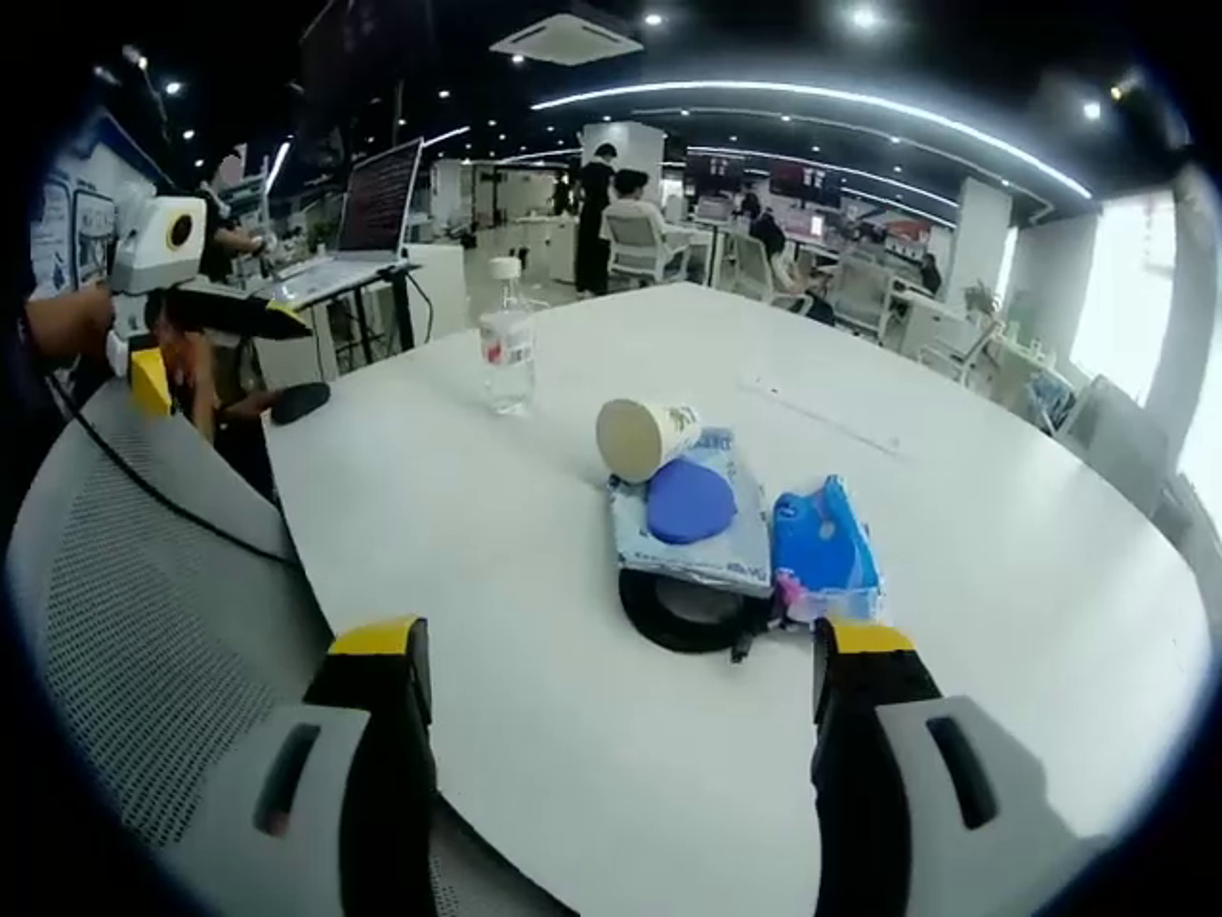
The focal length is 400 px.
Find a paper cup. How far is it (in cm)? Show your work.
Pixel: (642, 434)
Opposite edges: (649, 404), (649, 476)
Apparent size = 476 − 404 = 72 px
True size ≈ 5.9 cm
Depth = focal length × true size ÷ apparent size = 400 × 5.9 ÷ 72 = 32.8 cm
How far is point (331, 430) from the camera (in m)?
0.403
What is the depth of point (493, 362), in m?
0.417
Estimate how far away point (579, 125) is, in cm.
464.0
